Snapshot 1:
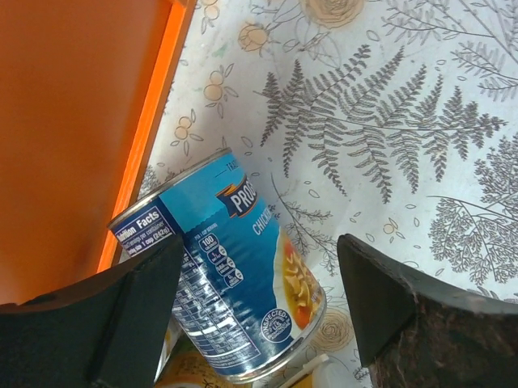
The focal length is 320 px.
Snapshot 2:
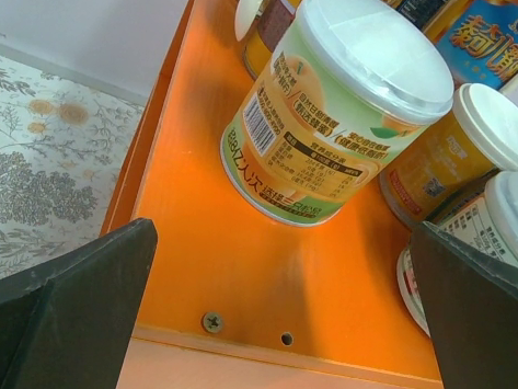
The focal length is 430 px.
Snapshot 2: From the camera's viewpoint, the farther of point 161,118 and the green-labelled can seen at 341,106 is point 161,118.
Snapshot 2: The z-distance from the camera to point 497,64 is 9.3 inches.
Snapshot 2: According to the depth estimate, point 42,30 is 24.6 inches from the camera.
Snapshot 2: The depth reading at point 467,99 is 8.3 inches.
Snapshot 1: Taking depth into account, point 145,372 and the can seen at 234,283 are 2.5 inches apart.
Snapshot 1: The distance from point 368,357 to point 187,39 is 8.4 inches.
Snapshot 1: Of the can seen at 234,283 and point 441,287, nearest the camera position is point 441,287.
